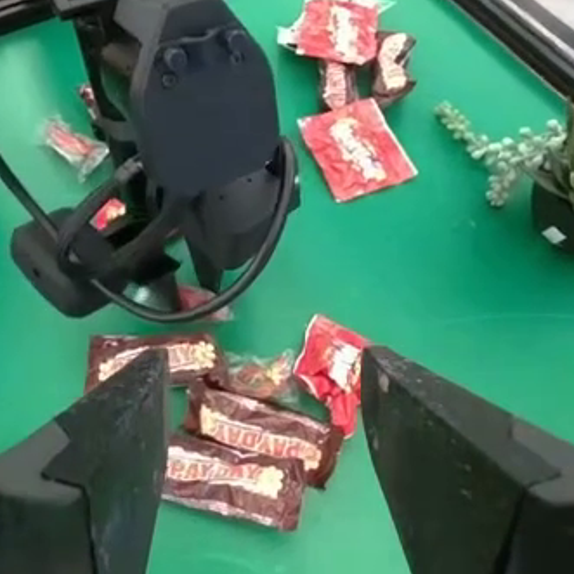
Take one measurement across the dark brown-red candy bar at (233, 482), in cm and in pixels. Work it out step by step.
Real size: about 3.7 cm
Edges: (225, 515), (241, 451)
Size in pixels = sqrt((241 - 225)^2 + (515 - 451)^2) = 66 px
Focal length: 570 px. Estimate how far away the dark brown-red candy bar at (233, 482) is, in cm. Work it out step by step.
Depth = focal length * real size / size in pixels = 570 * 3.7 / 66 = 32.0 cm
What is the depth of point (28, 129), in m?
0.490
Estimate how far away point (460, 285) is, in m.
0.415
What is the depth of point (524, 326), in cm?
39.9
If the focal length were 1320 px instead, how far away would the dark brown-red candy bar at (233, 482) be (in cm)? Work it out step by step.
Depth = focal length * real size / size in pixels = 1320 * 3.7 / 66 = 74.0 cm
